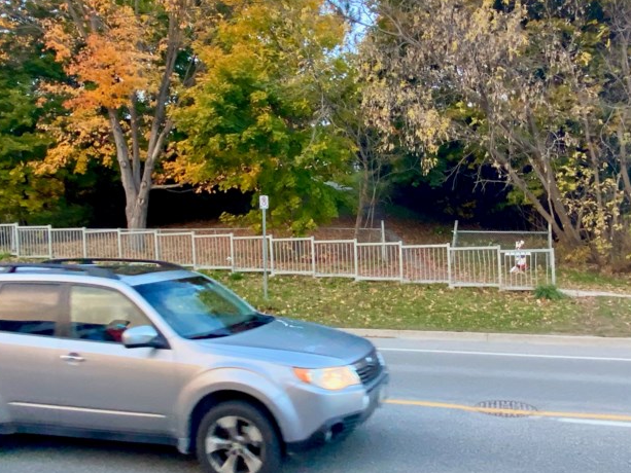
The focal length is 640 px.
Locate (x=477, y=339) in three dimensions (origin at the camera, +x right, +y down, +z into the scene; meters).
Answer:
(3.08, 1.97, 12.23)

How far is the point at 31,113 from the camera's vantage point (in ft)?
86.7

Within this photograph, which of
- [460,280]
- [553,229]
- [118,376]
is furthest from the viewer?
[553,229]

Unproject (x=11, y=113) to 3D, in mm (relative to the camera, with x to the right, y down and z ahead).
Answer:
(-12634, -5116, 26194)

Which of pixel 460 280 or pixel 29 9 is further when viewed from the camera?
pixel 29 9

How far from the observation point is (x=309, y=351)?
4922 mm

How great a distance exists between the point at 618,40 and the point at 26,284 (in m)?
17.5

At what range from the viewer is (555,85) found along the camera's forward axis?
17.4 meters

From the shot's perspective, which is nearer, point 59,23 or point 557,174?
point 557,174

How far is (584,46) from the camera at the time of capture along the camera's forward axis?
17.9 m

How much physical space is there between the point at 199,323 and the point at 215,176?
16465 millimetres

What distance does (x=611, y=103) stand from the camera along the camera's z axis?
692 inches

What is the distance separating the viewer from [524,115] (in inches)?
664

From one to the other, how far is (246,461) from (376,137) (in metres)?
18.8

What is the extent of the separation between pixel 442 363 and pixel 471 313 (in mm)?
4695

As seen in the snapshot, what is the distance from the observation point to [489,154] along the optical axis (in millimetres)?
19253

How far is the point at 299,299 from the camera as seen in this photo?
1581cm

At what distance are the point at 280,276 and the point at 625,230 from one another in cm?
988

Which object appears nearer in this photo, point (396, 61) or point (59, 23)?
point (396, 61)

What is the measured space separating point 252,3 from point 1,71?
12804 mm

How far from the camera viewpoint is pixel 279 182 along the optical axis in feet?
66.5

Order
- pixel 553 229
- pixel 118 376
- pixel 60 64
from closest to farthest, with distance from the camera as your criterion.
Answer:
pixel 118 376
pixel 553 229
pixel 60 64

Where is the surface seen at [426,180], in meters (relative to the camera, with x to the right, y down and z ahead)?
(5.09, -2.58, 29.43)
